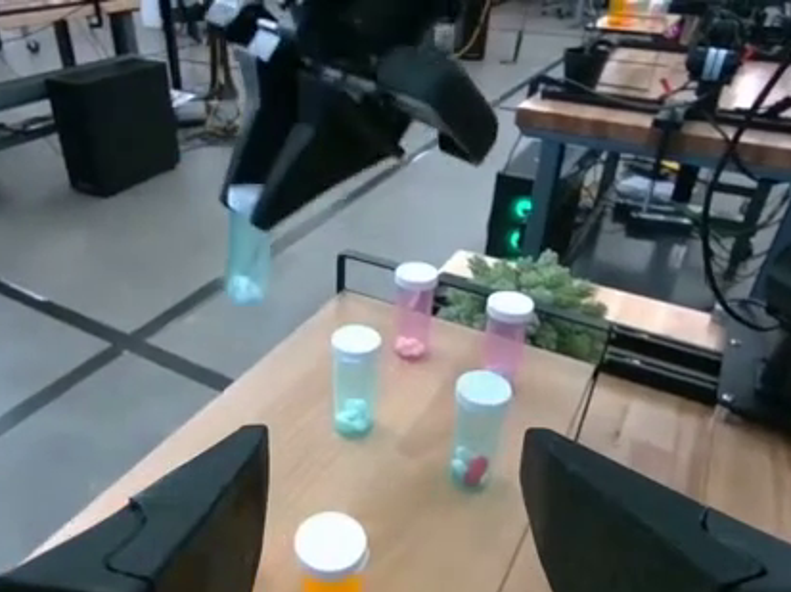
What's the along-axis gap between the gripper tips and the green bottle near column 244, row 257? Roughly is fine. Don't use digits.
twenty-three centimetres
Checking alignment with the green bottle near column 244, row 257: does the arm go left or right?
left
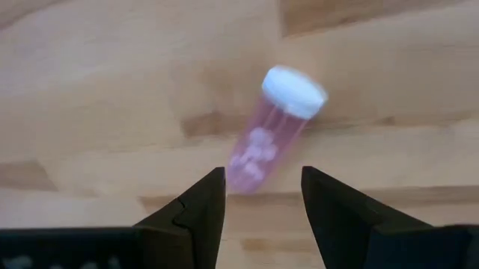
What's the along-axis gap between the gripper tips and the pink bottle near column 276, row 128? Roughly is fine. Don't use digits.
two centimetres
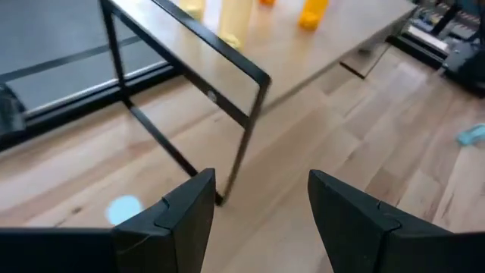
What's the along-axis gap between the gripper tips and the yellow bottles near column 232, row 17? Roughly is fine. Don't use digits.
eleven centimetres
